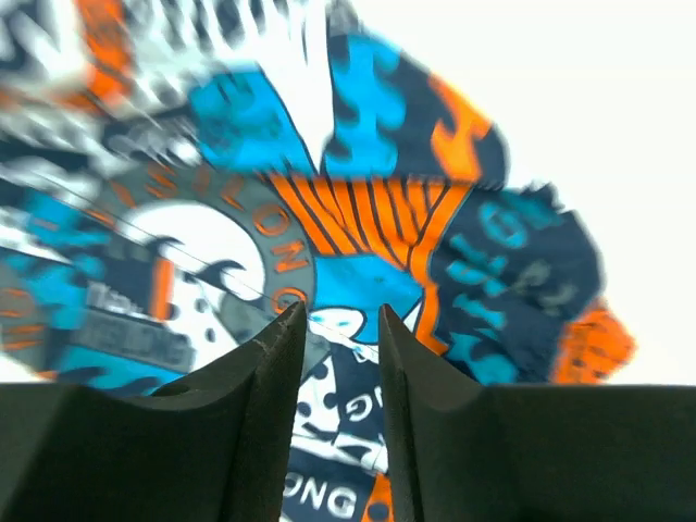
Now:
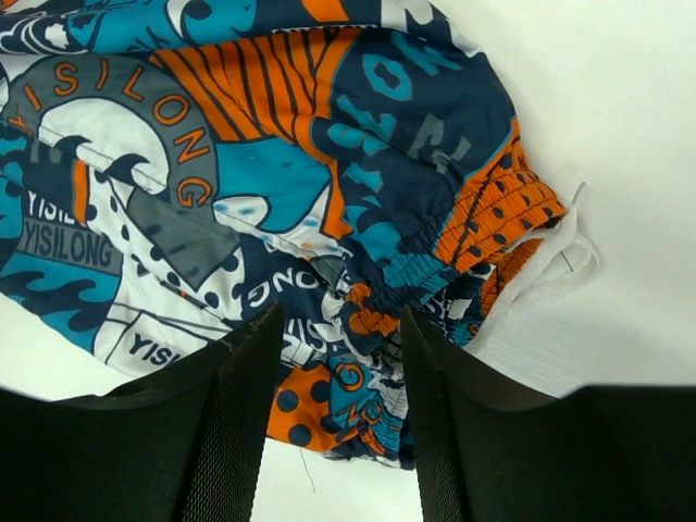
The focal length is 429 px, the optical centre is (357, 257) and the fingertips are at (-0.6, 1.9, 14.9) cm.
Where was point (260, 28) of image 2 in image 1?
[397, 173]
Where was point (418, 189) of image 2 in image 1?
[532, 329]
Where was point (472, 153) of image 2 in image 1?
[577, 298]
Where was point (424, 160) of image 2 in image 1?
[532, 300]
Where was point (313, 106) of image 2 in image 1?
[420, 236]
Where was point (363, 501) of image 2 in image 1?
out of view
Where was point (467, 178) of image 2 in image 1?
[572, 321]
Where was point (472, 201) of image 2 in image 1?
[577, 342]
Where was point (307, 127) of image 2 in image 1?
[425, 260]
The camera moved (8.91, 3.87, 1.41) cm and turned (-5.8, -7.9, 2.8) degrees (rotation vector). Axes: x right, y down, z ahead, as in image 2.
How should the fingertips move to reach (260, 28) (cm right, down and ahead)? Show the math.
Same point in image 1: (397, 173)
Lens distortion: small
With the camera's turn undone = (397, 173) rotated by (5.8, 7.9, -2.8) degrees = (454, 121)
Parallax in x = 454 - 260 = 194 px
Pixels from centre = 454 - 357 = 97 px
Depth = (focal length · move right - pixels from centre · move ahead) / parallax = (429 · 8.91 - 97 · 1.41) / 194 = (3822.39 - 136.77) / 194 = 3685.62 / 194 = 19.0 cm
Right of the camera ≈ -4.4 cm
Down from the camera ≈ -10.3 cm
From the fingertips = (right, down, depth) - fingertips = (-4.4, -10.3, 19.0) - (-0.6, 1.9, 14.9) = (-3.8, -12.2, 4.1) cm
Would the fingertips close on that exact spot? no
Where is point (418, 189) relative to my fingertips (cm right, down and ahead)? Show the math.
Same point in image 1: (532, 329)
Lens distortion: small
With the camera's turn undone = (532, 329) rotated by (5.8, 7.9, -2.8) degrees = (606, 278)
Parallax in x = 606 - 418 = 188 px
Pixels from centre = 606 - 357 = 249 px
Depth = (focal length · move right - pixels from centre · move ahead) / parallax = (429 · 8.91 - 249 · 1.41) / 188 = (3822.39 - 351.09) / 188 = 3471.3 / 188 = 18.5 cm
Right of the camera = (x - centre x) · depth / focal length = (418 - 357) · 18.5 / 429 = 2.6 cm
Down from the camera = (y - centre y) · depth / focal length = (189 - 257) · 18.5 / 429 = -2.9 cm
From the fingertips = (right, down, depth) - fingertips = (2.6, -2.9, 18.5) - (-0.6, 1.9, 14.9) = (3.2, -4.8, 3.6) cm
Would the fingertips close on that exact spot? no
